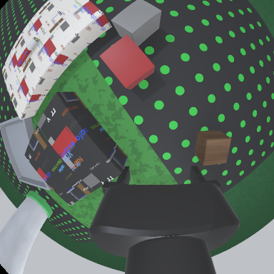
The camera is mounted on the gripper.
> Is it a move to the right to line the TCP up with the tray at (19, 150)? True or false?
False.
